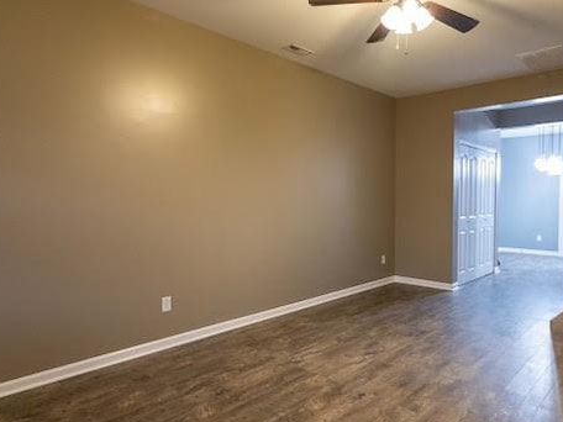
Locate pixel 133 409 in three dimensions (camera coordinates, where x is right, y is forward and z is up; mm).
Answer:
(-874, 2499, -1188)

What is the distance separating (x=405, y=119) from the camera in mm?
5768

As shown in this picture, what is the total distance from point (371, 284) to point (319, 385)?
2998 mm

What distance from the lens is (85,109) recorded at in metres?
3.02

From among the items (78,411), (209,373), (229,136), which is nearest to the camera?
(78,411)

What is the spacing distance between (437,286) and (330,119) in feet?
9.01

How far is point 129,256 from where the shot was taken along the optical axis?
10.7ft

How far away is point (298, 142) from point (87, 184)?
221 centimetres

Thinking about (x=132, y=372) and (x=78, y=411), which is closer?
(x=78, y=411)

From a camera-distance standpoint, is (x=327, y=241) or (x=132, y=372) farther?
(x=327, y=241)

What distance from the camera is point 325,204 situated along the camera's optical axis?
484 cm

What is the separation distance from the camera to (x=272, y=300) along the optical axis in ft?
14.0

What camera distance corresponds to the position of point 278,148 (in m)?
4.29

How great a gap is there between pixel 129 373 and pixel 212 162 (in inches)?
72.3

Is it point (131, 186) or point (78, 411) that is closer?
point (78, 411)

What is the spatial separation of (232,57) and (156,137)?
3.70 feet

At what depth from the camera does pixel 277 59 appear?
4250mm

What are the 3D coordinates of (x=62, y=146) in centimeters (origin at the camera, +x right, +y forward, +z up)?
(-149, 293, 44)

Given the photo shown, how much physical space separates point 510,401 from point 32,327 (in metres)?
3.11

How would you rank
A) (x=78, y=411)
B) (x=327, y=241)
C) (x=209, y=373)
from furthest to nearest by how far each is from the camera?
1. (x=327, y=241)
2. (x=209, y=373)
3. (x=78, y=411)

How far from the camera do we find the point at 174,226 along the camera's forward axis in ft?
11.5

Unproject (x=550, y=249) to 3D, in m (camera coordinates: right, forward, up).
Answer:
(5.99, 8.50, -0.87)

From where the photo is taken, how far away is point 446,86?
17.0 feet
